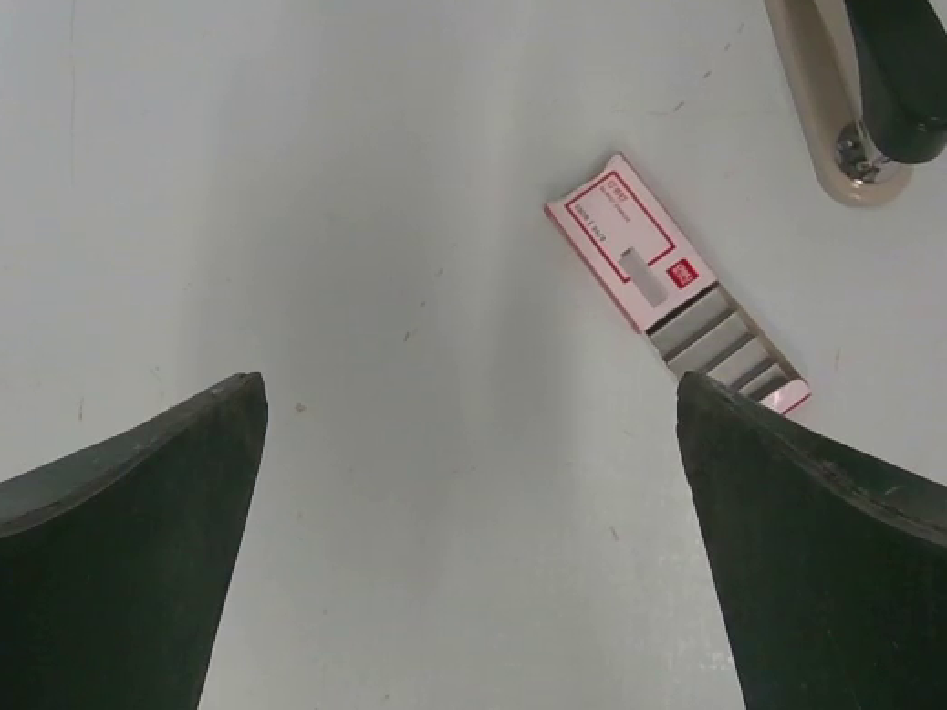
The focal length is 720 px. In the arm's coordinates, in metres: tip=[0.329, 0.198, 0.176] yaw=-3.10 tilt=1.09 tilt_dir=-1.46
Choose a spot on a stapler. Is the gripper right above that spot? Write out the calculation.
Stapler: at (876, 77)
Where the gripper would land: (525, 422)
Error right in the image ~ 0.133 m
Error up in the image ~ 0.118 m
Image right, in the arm's axes = (cos(yaw), sin(yaw)) = (cos(-3.10), sin(-3.10)) = (-0.999, -0.042)
Image up, in the arm's axes = (-sin(yaw), cos(yaw)) = (0.042, -0.999)
Move = error right * image right + error up * image up = 0.133 * (-0.999, -0.042) + 0.118 * (0.042, -0.999) = (-0.128, -0.123) m
New position = tip + move = (0.329, 0.198) + (-0.128, -0.123) = (0.201, 0.075) m
Distance to move = sqrt((-0.128)**2 + (-0.123)**2) = 0.178 m
Lined up (within 0.02 m)? 0.178 >= 0.02, so no
